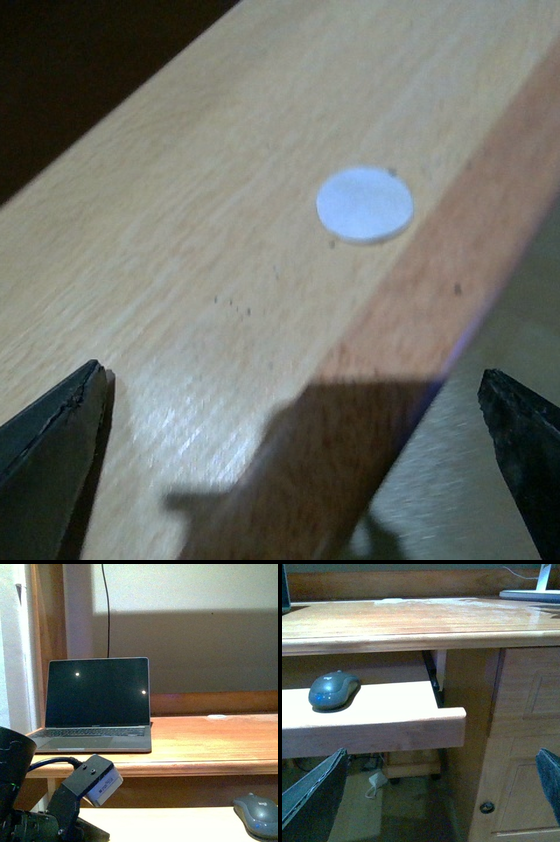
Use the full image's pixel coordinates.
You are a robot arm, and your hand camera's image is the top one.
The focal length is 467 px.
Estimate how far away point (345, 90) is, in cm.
14.7
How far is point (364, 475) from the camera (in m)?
0.091
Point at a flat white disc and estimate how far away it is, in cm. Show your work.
Position in the image: (364, 205)
Opposite edges: (318, 217), (409, 194)
Size in the image = √((409 - 318)² + (217 - 194)²) = 94 px
True size ≈ 2.5 cm
Depth = focal length · true size / size in the image = 467 · 2.5 / 94 = 12.4 cm
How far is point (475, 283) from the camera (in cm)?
10.7
